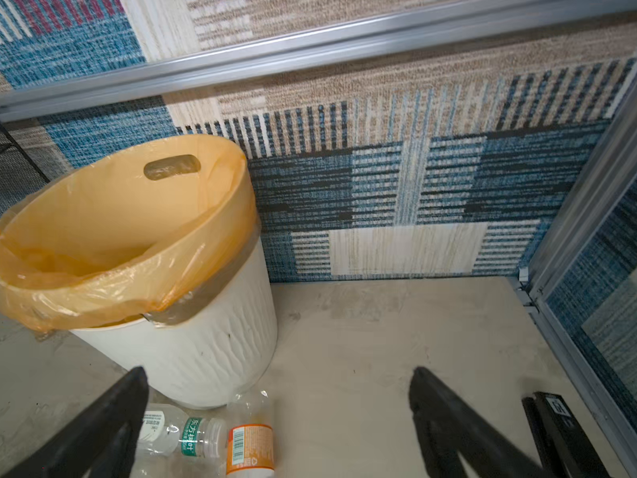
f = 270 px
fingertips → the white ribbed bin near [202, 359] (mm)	241
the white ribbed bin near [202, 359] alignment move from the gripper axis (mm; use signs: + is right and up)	(-84, -166)
